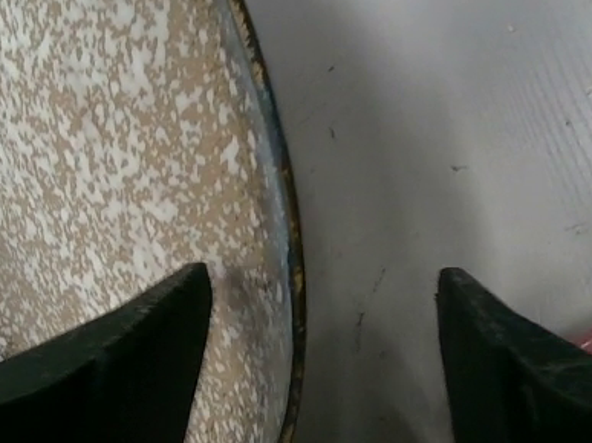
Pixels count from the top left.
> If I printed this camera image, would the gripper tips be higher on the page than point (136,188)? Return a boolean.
False.
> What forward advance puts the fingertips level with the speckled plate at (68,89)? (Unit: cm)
5.5 cm.
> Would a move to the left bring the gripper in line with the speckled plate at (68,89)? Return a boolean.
True
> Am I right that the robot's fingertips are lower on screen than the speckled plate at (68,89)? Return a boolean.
True.
